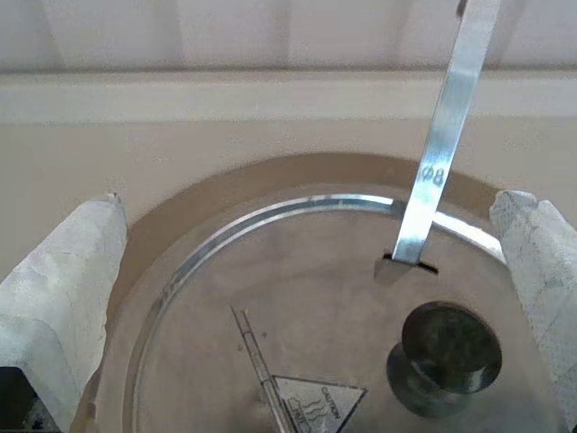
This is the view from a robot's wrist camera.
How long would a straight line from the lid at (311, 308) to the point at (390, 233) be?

Around 7.2 centimetres

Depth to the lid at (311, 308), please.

Around 24.1 centimetres

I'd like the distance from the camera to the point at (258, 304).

Around 24.1 centimetres

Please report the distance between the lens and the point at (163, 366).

Around 21.4 centimetres

